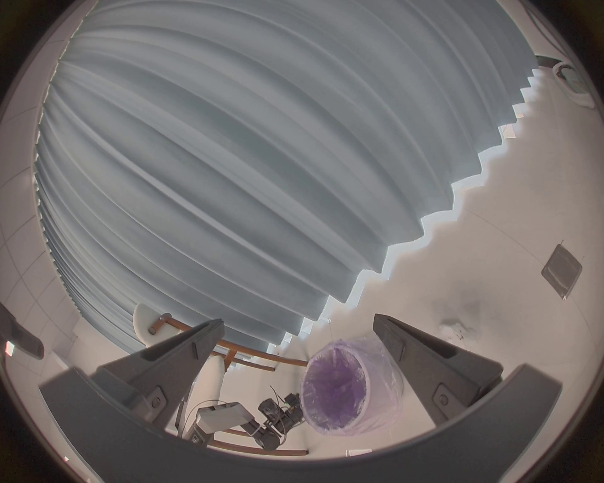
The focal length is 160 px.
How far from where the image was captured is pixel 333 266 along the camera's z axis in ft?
2.256

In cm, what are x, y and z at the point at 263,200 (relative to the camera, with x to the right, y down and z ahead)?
(-12.9, -14.0, 54.4)

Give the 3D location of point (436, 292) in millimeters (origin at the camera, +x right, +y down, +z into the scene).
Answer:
(454, 172, 437)

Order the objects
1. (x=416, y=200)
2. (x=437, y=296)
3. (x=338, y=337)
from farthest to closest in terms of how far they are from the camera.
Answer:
(x=338, y=337) > (x=416, y=200) > (x=437, y=296)

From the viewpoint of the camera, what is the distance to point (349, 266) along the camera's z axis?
0.708 metres

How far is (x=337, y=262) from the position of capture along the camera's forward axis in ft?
2.282

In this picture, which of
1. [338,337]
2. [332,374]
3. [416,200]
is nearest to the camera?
[332,374]

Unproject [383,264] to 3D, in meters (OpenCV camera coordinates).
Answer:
(0.361, 0.101, 0.672)

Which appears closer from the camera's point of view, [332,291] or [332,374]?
[332,374]

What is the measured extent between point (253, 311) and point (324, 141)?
77.1cm

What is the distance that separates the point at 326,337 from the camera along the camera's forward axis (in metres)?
0.721

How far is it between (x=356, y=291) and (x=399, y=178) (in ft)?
1.723

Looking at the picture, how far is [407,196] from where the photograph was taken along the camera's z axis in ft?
1.631

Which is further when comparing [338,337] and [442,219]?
[338,337]

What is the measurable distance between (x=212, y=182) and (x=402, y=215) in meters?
0.665

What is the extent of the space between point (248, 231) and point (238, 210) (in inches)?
3.05

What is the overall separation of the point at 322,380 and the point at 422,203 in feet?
2.203

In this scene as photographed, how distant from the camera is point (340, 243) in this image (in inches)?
24.07

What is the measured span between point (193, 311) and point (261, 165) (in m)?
0.871

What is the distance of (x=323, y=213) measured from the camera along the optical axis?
52.5 centimetres

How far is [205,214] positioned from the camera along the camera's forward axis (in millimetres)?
471

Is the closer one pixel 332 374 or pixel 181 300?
pixel 332 374

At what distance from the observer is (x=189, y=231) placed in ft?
1.829
